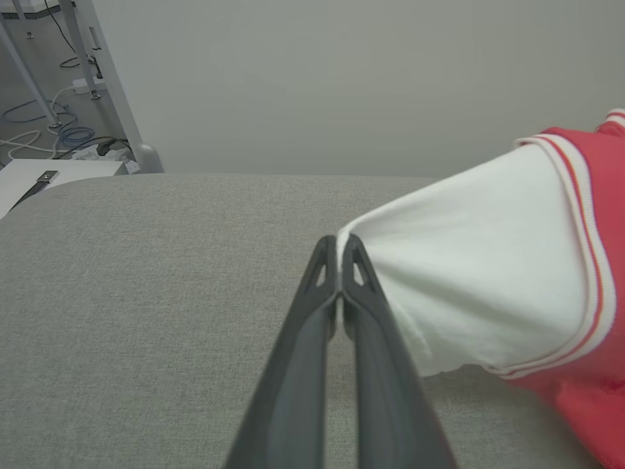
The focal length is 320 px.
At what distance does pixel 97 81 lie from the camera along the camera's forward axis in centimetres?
137.8

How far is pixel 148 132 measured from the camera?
618 mm

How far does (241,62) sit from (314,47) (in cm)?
12.0

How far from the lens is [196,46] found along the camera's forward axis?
0.492 meters

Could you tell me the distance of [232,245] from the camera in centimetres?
30.2

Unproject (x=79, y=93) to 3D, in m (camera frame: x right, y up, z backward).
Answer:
(-0.999, 0.604, -1.349)

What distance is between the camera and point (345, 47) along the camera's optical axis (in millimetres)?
475

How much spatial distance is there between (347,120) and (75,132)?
1.075m

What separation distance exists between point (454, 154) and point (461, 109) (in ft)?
0.301

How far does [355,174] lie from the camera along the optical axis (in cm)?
64.5

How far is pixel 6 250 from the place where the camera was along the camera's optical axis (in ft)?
1.014

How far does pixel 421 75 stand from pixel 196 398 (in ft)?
1.722

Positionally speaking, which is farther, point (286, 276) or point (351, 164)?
point (351, 164)

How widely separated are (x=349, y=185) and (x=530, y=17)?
1.213 ft

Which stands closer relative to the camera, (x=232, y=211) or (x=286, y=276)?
(x=286, y=276)

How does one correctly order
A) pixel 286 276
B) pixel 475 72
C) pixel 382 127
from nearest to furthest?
pixel 286 276 < pixel 475 72 < pixel 382 127

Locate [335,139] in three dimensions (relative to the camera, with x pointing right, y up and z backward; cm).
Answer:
(4.4, 18.0, -59.3)

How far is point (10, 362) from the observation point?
229 mm

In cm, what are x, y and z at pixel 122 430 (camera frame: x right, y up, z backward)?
(-11.7, -12.1, -19.9)

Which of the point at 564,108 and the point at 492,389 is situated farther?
the point at 564,108

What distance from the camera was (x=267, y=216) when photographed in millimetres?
332

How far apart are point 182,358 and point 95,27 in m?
0.542

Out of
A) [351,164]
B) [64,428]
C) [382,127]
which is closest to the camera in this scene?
[64,428]
